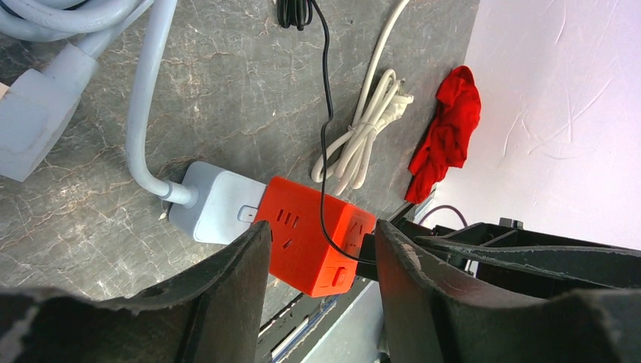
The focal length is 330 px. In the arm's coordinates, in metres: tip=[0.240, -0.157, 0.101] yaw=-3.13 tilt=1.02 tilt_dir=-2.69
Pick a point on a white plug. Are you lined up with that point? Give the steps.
White plug: pixel (41, 98)
Where the gripper would land if lowered straight down: (219, 183)
Gap right in the image ≈ -0.064 m
Gap up in the image ≈ 0.064 m
Image right, in the arm's axes = (cos(yaw), sin(yaw)) = (cos(-3.13), sin(-3.13)) = (-1.000, -0.012)
Image up, in the arm's axes = (-sin(yaw), cos(yaw)) = (0.012, -1.000)
Move = gap right × image right + gap up × image up = -0.064 × (-1.000, -0.012) + 0.064 × (0.012, -1.000) = (0.065, -0.063) m
Goal = tip + move = (0.240, -0.157) + (0.065, -0.063) = (0.305, -0.220) m
Distance to move = √(0.065² + (-0.063)²) = 0.091 m
Lined up (within 0.02 m)? 0.091 ≥ 0.02, so no
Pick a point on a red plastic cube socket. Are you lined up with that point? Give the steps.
Red plastic cube socket: pixel (308, 265)
Where the gripper would land if lowered straight down: (219, 183)
Gap right in the image ≈ 0.014 m
Gap up in the image ≈ -0.047 m
Image right, in the arm's axes = (cos(yaw), sin(yaw)) = (cos(-3.13), sin(-3.13)) = (-1.000, -0.012)
Image up, in the arm's axes = (-sin(yaw), cos(yaw)) = (0.012, -1.000)
Move = gap right × image right + gap up × image up = 0.014 × (-1.000, -0.012) + (-0.047) × (0.012, -1.000) = (-0.015, 0.047) m
Goal = tip + move = (0.240, -0.157) + (-0.015, 0.047) = (0.225, -0.110) m
Distance to move = √((-0.015)² + 0.047²) = 0.049 m
Lined up (within 0.02 m)? 0.049 ≥ 0.02, so no
